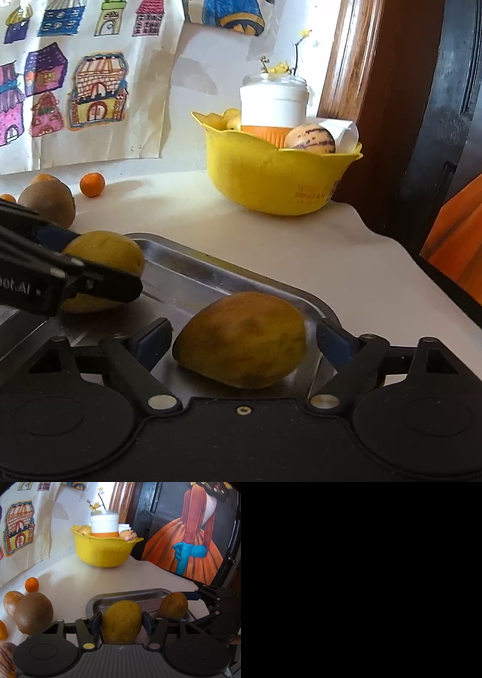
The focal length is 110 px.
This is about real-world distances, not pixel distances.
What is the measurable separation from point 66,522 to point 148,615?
333 mm

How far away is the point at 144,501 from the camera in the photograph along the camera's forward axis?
47.9cm

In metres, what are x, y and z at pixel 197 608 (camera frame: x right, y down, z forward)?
(0.220, 0.064, 0.261)

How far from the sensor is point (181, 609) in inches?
6.70

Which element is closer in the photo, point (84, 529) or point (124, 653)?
point (124, 653)

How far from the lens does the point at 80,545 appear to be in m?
0.27

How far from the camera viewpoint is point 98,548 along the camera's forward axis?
25.4 cm

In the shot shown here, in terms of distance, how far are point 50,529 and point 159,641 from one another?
32.1cm

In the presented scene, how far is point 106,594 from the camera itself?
21.1cm

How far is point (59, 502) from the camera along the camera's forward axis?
0.20 m

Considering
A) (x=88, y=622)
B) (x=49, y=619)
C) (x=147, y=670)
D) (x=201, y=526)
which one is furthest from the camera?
(x=201, y=526)

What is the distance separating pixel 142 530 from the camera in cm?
57.9

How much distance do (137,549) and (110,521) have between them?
1.360ft

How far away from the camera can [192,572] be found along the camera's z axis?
65.9 centimetres

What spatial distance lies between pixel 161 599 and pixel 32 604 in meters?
0.25

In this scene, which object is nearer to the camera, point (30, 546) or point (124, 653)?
point (124, 653)

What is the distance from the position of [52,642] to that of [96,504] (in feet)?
1.27

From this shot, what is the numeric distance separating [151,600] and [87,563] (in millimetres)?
198

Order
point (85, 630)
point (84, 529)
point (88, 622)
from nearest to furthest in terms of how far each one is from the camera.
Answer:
1. point (85, 630)
2. point (88, 622)
3. point (84, 529)

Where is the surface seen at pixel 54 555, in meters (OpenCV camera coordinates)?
(-0.195, -0.091, 0.278)

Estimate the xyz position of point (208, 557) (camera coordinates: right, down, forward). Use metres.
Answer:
(0.598, -0.200, 0.574)

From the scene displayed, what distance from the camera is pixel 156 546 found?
616mm
